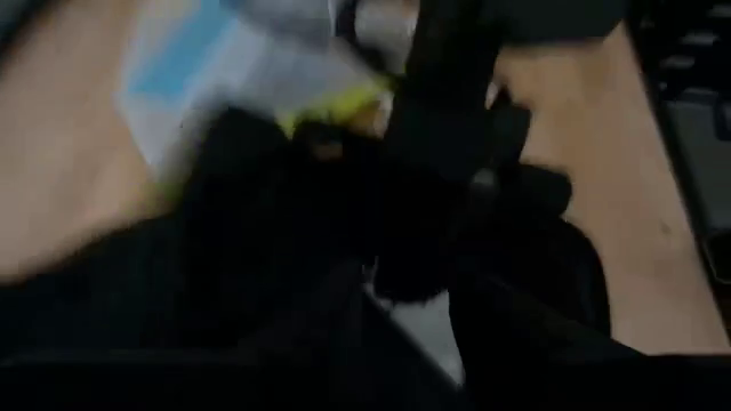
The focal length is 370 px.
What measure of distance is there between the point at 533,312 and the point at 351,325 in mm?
39

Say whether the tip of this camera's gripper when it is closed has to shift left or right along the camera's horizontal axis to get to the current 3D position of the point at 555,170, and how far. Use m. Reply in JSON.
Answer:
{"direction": "right", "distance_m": 0.110}

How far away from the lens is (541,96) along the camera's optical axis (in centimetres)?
42.0

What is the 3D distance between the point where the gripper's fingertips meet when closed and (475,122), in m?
0.12

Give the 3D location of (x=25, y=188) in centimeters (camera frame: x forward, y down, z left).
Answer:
(34.4, -1.9, 32.2)

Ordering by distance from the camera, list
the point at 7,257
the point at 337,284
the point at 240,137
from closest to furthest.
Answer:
the point at 337,284 → the point at 240,137 → the point at 7,257

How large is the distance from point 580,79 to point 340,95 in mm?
285

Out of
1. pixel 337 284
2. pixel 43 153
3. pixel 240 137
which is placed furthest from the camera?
pixel 43 153

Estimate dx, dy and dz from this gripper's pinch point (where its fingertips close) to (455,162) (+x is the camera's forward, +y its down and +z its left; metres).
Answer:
(0.087, -0.044, -0.036)

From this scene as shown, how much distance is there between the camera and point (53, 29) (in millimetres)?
451

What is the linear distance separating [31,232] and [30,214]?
0.066ft

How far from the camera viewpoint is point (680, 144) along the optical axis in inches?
15.36

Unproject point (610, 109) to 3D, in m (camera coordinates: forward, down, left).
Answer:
(0.413, -0.113, -0.273)

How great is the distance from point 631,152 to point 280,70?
0.39m

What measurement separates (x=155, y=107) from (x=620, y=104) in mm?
513

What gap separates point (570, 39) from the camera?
15.7 cm

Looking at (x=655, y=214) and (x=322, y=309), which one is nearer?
(x=322, y=309)

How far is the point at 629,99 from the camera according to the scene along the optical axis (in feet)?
1.38

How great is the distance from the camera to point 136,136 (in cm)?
37.7

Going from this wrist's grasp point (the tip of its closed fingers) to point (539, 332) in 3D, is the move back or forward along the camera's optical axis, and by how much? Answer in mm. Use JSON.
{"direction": "back", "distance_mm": 47}

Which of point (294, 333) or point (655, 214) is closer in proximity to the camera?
point (294, 333)

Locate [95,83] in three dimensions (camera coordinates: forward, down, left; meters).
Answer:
(0.410, -0.141, 0.306)

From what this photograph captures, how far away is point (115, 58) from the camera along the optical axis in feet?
1.41

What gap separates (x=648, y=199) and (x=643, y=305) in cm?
11.2

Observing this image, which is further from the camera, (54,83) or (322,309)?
(54,83)

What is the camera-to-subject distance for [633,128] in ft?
1.31

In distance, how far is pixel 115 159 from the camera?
363 mm
